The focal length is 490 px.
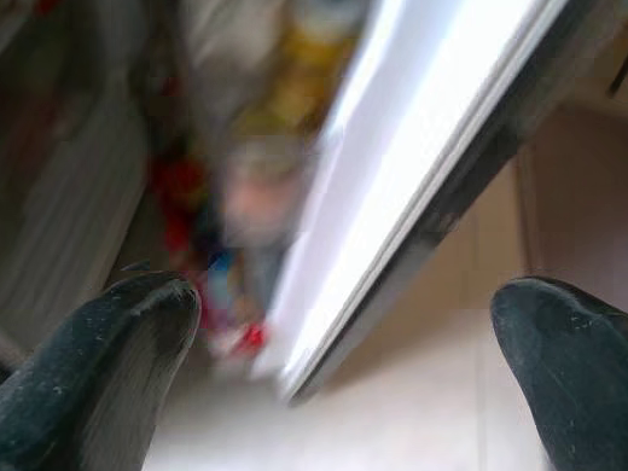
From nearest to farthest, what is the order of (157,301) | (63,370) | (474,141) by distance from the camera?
(63,370) → (157,301) → (474,141)

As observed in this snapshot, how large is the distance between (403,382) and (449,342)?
4.85 inches

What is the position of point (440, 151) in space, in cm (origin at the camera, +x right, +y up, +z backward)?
(6.5, 4.3, -25.2)

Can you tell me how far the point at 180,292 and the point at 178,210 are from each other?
31.95 inches

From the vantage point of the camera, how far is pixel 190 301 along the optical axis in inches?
3.91

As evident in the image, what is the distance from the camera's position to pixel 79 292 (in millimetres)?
725

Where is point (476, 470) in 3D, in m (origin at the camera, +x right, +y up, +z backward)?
(0.270, -0.392, -0.799)

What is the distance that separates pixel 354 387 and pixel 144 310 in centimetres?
79.7

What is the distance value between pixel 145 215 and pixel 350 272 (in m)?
0.636

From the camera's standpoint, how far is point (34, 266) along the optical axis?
28.47 inches

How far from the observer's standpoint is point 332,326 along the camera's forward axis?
469 mm

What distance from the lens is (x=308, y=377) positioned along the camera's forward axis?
65.1 cm

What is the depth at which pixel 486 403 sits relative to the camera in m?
0.859

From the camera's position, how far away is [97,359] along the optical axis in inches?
2.47

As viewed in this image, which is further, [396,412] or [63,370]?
[396,412]

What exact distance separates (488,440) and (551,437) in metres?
0.850

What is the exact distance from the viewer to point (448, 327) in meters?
0.915

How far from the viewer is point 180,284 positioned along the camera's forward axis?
3.68 inches

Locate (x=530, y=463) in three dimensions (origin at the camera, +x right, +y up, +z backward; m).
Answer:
(0.372, -0.391, -0.823)

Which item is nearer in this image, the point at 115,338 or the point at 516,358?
the point at 115,338

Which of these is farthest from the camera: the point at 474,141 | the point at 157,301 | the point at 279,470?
the point at 279,470

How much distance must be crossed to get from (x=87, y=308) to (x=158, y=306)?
12 millimetres

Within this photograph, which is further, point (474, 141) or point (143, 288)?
point (474, 141)
